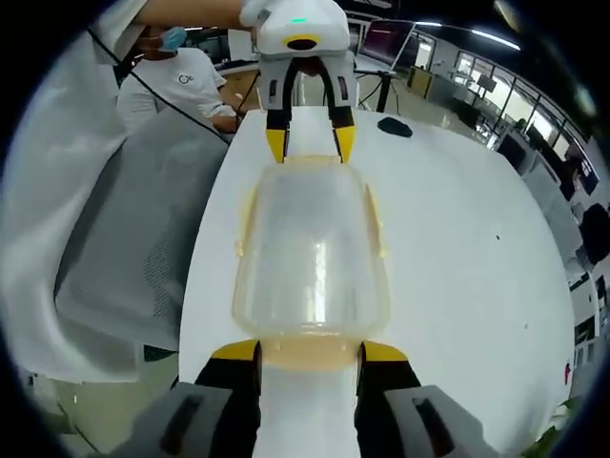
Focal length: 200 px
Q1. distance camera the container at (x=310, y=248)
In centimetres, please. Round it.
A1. 20 centimetres

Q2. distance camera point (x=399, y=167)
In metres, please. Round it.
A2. 0.37 metres

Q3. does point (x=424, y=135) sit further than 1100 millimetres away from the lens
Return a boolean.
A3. false

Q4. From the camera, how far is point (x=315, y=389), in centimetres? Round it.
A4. 18 centimetres

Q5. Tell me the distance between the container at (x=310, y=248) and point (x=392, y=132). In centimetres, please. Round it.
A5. 46 centimetres

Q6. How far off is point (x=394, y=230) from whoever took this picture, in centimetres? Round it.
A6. 29 centimetres

